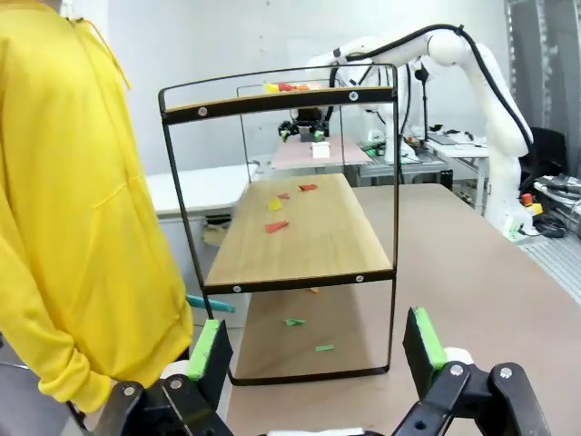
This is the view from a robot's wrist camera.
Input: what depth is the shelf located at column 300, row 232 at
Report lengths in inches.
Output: 17.0
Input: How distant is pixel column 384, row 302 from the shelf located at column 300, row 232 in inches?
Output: 8.3
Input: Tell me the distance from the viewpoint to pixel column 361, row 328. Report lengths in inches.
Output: 18.8
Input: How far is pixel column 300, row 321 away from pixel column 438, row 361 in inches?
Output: 16.6
